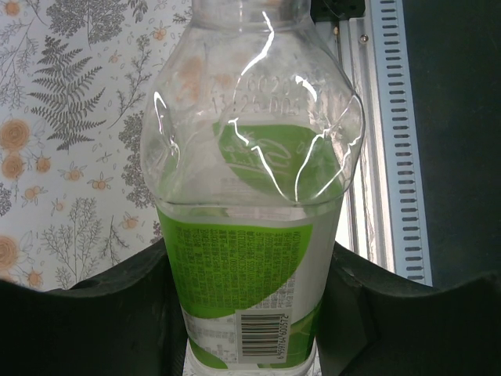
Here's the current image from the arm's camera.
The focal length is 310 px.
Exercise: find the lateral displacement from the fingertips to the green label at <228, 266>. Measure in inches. left: 0.2 inches
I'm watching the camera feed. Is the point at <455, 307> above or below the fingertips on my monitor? below
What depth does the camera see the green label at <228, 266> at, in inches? 3.2 inches
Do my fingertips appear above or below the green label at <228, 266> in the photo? above
